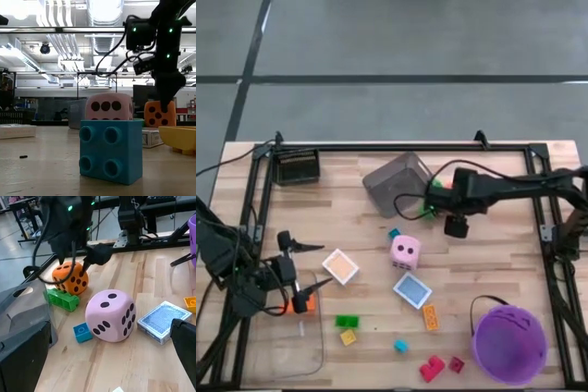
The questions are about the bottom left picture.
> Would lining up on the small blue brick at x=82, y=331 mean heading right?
No.
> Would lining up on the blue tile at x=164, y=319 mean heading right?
Yes.
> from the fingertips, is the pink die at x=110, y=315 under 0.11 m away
No.
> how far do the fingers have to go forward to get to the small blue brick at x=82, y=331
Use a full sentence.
Along the gripper's pointing direction, the small blue brick at x=82, y=331 lies ahead of the fingertips by 0.224 m.
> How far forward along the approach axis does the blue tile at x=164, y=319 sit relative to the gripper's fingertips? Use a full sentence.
The remaining forward travel before the fingers are even with the blue tile at x=164, y=319 is 0.218 m.
